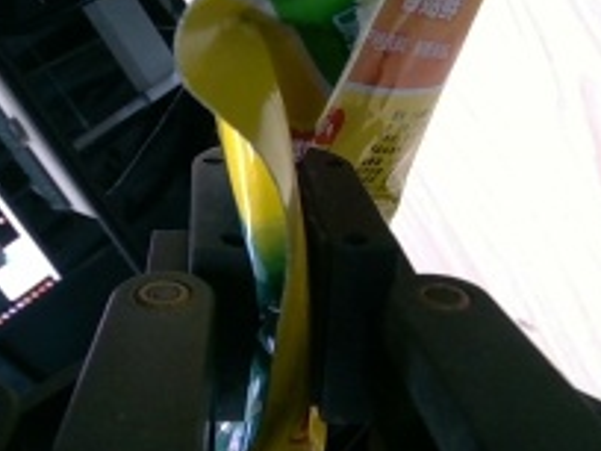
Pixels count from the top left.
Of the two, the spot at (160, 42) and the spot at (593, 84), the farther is the spot at (160, 42).
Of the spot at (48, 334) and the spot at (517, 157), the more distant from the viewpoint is the spot at (48, 334).
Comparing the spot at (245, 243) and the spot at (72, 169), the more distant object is the spot at (72, 169).
